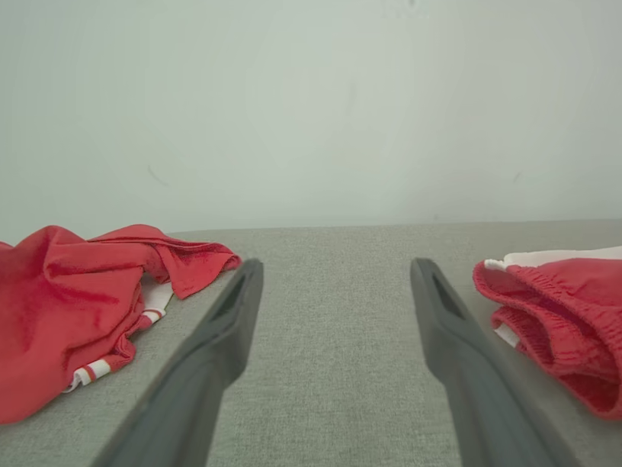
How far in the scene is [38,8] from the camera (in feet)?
1.773

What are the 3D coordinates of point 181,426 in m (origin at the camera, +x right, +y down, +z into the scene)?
(-0.022, 0.032, 0.061)

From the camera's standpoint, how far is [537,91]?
0.524 metres

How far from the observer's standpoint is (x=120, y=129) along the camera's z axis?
0.602 metres

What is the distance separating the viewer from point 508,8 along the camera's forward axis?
486mm

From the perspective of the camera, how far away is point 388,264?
0.350 meters

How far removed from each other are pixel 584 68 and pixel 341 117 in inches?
13.76

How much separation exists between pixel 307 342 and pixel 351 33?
436mm

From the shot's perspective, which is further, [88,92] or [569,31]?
[88,92]

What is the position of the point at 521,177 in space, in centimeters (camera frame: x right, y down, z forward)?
(33.7, -9.0, 57.8)

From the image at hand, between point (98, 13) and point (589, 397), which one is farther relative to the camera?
point (98, 13)

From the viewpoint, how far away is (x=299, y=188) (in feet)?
2.023

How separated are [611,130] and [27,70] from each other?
0.882 meters

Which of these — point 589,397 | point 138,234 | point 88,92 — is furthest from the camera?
point 88,92

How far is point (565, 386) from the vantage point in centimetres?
21.2

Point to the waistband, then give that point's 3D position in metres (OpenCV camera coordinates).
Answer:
(560,305), at (0.156, 0.045, 0.218)

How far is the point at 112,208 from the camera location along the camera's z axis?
0.663 metres

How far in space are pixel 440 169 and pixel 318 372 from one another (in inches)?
17.46
